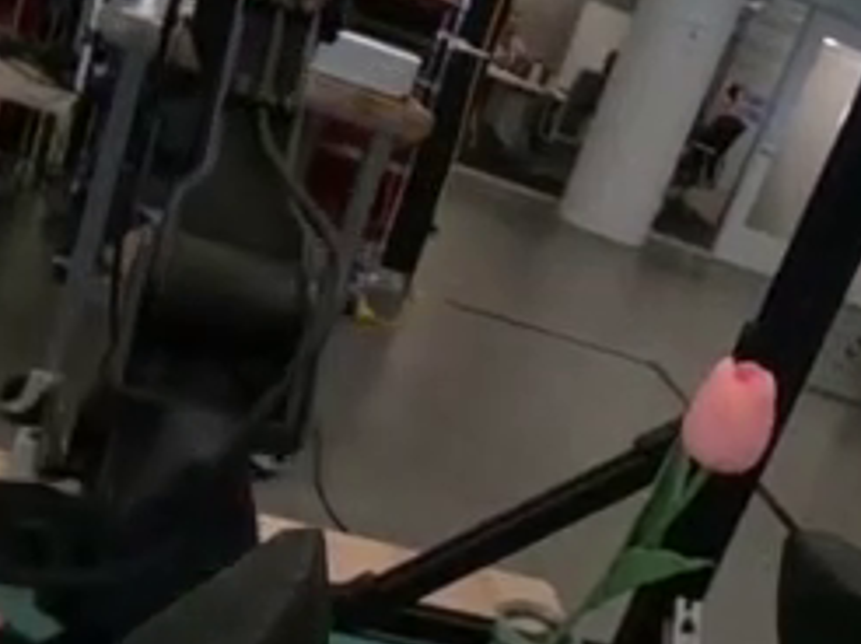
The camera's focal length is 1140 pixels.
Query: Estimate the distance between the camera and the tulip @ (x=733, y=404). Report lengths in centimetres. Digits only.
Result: 45.2
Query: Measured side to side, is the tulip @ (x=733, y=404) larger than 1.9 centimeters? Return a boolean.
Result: True
